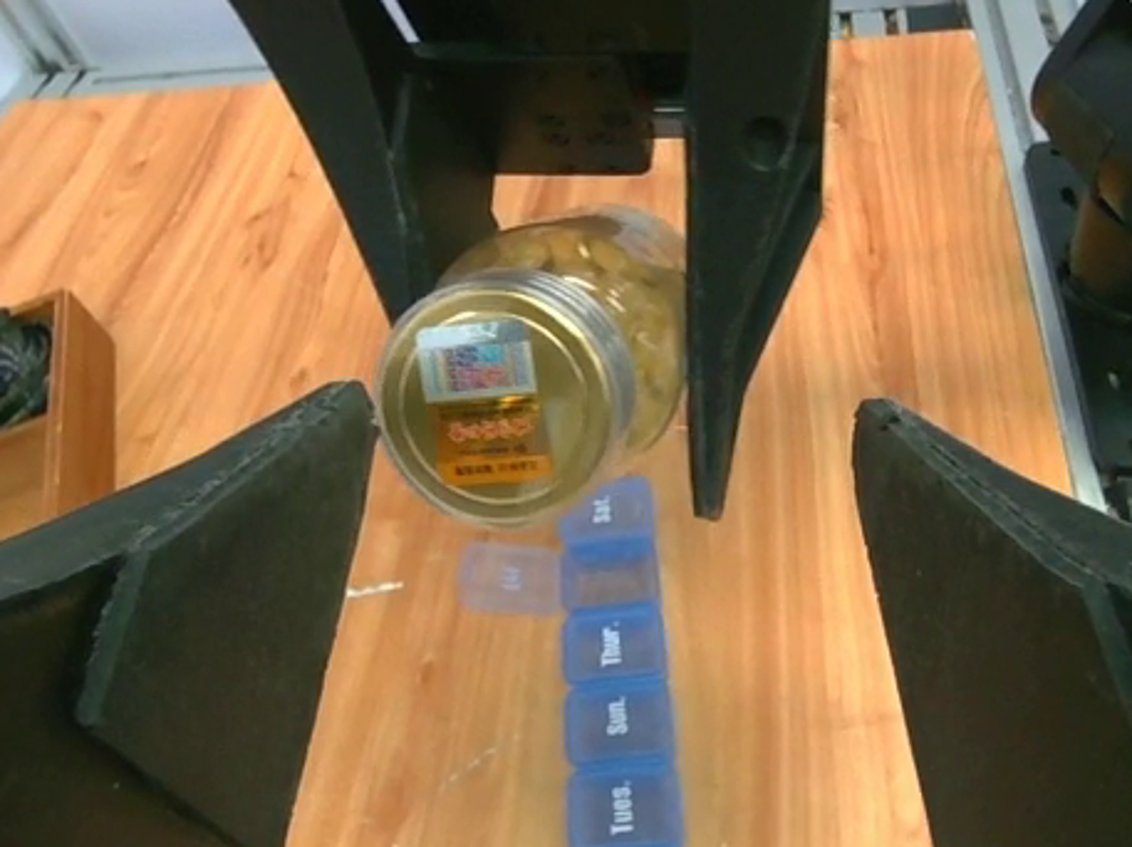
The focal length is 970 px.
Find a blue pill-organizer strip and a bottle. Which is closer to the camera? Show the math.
Blue pill-organizer strip: pixel (625, 798), depth ≈ 32.8 cm
Bottle: pixel (526, 377), depth ≈ 14.4 cm
Comparison: 14.4 < 32.8
Answer: bottle
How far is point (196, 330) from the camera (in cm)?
54.5
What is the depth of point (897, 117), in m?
0.562
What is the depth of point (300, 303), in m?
0.547
